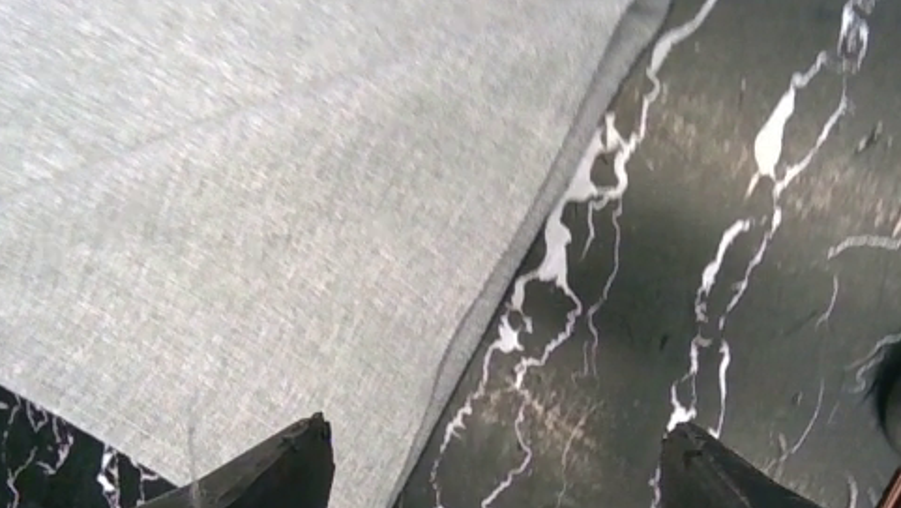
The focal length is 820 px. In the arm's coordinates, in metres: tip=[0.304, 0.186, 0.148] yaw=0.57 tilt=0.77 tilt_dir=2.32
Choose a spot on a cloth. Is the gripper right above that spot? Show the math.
Cloth: pixel (212, 132)
Spot straight below the gripper: (571, 348)
Offset right in the picture ≈ -0.124 m
Offset up in the picture ≈ 0.075 m
Picture right, in the arm's axes = (cos(yaw), sin(yaw)) = (cos(0.57), sin(0.57)) = (0.842, 0.540)
Picture up, in the arm's axes = (-sin(yaw), cos(yaw)) = (-0.540, 0.842)
Move = offset right × picture right + offset up × picture up = -0.124 × (0.842, 0.540) + 0.075 × (-0.540, 0.842) = (-0.145, -0.004) m
Goal = tip + move = (0.304, 0.186) + (-0.145, -0.004) = (0.159, 0.182) m
Length of the move = √((-0.145)² + (-0.004)²) = 0.145 m
Lined up (within 0.02 m)? 0.145 ≥ 0.02, so no
